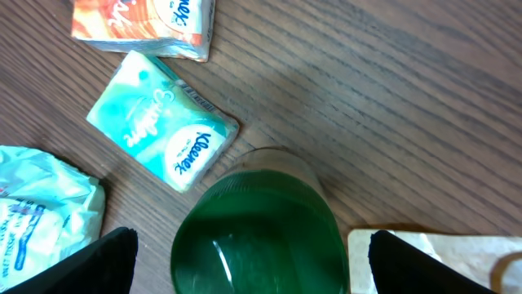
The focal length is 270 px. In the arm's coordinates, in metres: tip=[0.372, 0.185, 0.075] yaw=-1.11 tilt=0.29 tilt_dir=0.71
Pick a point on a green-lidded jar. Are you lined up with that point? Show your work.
Green-lidded jar: at (258, 245)
Going straight down, the gripper lands at: (258, 243)
Offset right in the image ≈ 0.001 m
Offset up in the image ≈ 0.006 m
Image right, in the arm's axes = (cos(yaw), sin(yaw)) = (cos(-1.11), sin(-1.11)) = (0.445, -0.896)
Image up, in the arm's axes = (-sin(yaw), cos(yaw)) = (0.896, 0.445)
Move = offset right × image right + offset up × image up = 0.001 × (0.445, -0.896) + 0.006 × (0.896, 0.445) = (0.006, 0.002) m
New position = tip + move = (0.372, 0.185) + (0.006, 0.002) = (0.378, 0.187) m
Distance to move = √(0.006² + 0.002²) = 0.006 m
Lined up (within 0.02 m)? 0.006 < 0.02, so yes
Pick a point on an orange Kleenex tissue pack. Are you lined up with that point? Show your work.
Orange Kleenex tissue pack: at (160, 28)
Going straight down, the gripper lands at: (258, 243)
Offset right in the image ≈ -0.057 m
Offset up in the image ≈ 0.089 m
Image right, in the arm's axes = (cos(yaw), sin(yaw)) = (cos(-1.11), sin(-1.11)) = (0.445, -0.896)
Image up, in the arm's axes = (-sin(yaw), cos(yaw)) = (0.896, 0.445)
Move = offset right × image right + offset up × image up = -0.057 × (0.445, -0.896) + 0.089 × (0.896, 0.445) = (0.054, 0.091) m
New position = tip + move = (0.372, 0.185) + (0.054, 0.091) = (0.426, 0.276) m
Distance to move = √(0.054² + 0.091²) = 0.106 m
Lined up (within 0.02 m)? 0.106 ≥ 0.02, so no
